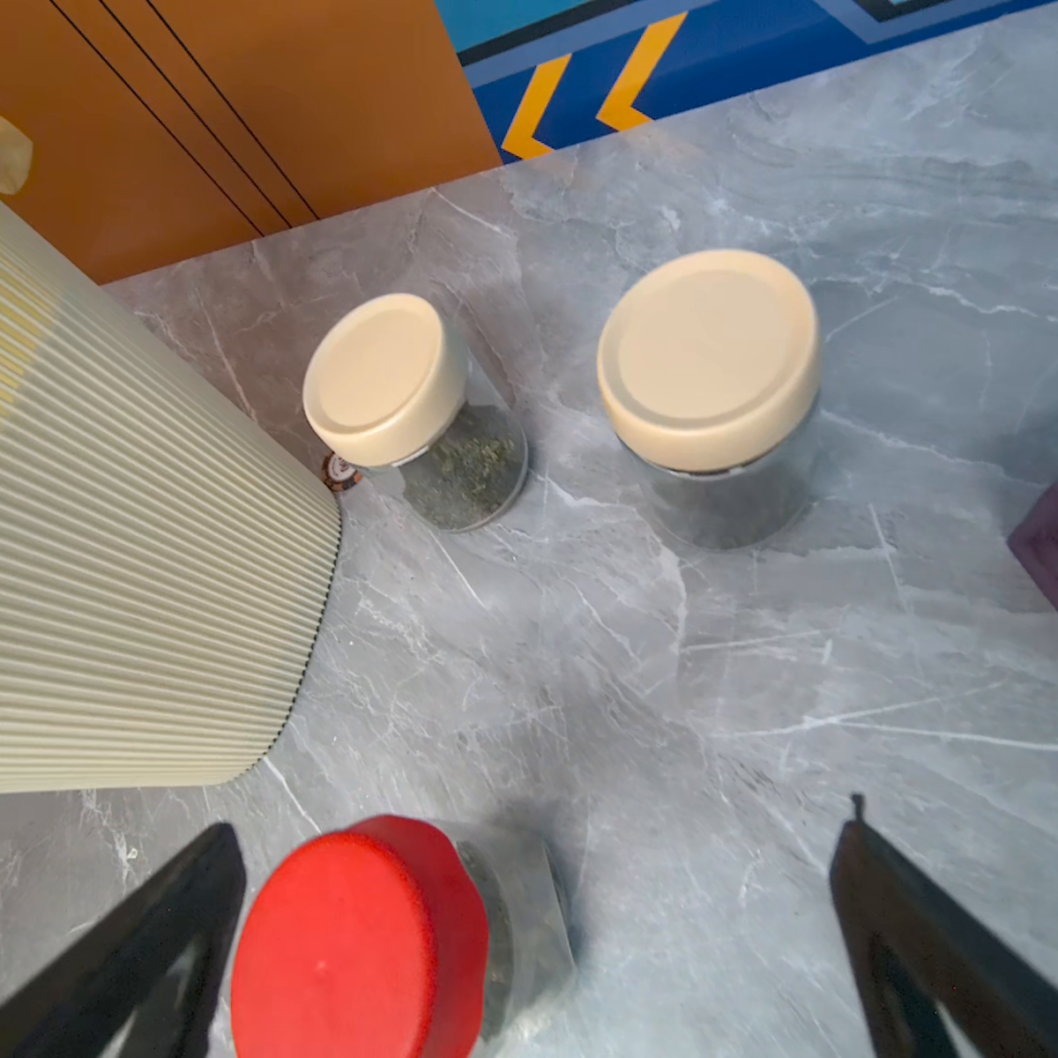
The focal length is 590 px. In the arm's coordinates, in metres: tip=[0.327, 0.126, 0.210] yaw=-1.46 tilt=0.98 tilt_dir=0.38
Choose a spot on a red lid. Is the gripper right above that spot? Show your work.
Red lid: pixel (363, 949)
Spot straight below the gripper: (706, 844)
Gap right in the picture ≈ -0.075 m
Gap up in the picture ≈ -0.023 m
Picture right, in the arm's axes = (cos(yaw), sin(yaw)) = (cos(-1.46), sin(-1.46)) = (0.111, -0.994)
Picture up, in the arm's axes = (-sin(yaw), cos(yaw)) = (0.994, 0.111)
Move = gap right × picture right + gap up × picture up = -0.075 × (0.111, -0.994) + (-0.023) × (0.994, 0.111) = (-0.031, 0.072) m
Target = tip + move = (0.327, 0.126) + (-0.031, 0.072) = (0.296, 0.198) m
Distance to move = √((-0.031)² + 0.072²) = 0.078 m
Lined up (within 0.02 m)? 0.078 ≥ 0.02, so no
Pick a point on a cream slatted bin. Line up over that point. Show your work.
Cream slatted bin: pixel (22, 548)
Spot straight below the gripper: (706, 844)
Gap right in the picture ≈ -0.217 m
Gap up in the picture ≈ 0.092 m
Picture right, in the arm's axes = (cos(yaw), sin(yaw)) = (cos(-1.46), sin(-1.46)) = (0.111, -0.994)
Picture up, in the arm's axes = (-sin(yaw), cos(yaw)) = (0.994, 0.111)
Move = gap right × picture right + gap up × picture up = -0.217 × (0.111, -0.994) + 0.092 × (0.994, 0.111) = (0.067, 0.226) m
Target = tip + move = (0.327, 0.126) + (0.067, 0.226) = (0.394, 0.352) m
Distance to move = √(0.067² + 0.226²) = 0.236 m
Lined up to begin with (within 0.02 m)? 0.236 ≥ 0.02, so no
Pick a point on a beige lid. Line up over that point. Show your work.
Beige lid: pixel (387, 368)
Spot straight below the gripper: (706, 844)
Gap right in the picture ≈ -0.112 m
Gap up in the picture ≈ 0.189 m
Picture right, in the arm's axes = (cos(yaw), sin(yaw)) = (cos(-1.46), sin(-1.46)) = (0.111, -0.994)
Picture up, in the arm's axes = (-sin(yaw), cos(yaw)) = (0.994, 0.111)
Move = gap right × picture right + gap up × picture up = -0.112 × (0.111, -0.994) + 0.189 × (0.994, 0.111) = (0.175, 0.132) m
Target = tip + move = (0.327, 0.126) + (0.175, 0.132) = (0.502, 0.258) m
Distance to move = √(0.175² + 0.132²) = 0.219 m
Lined up to begin with (within 0.02 m)? 0.219 ≥ 0.02, so no
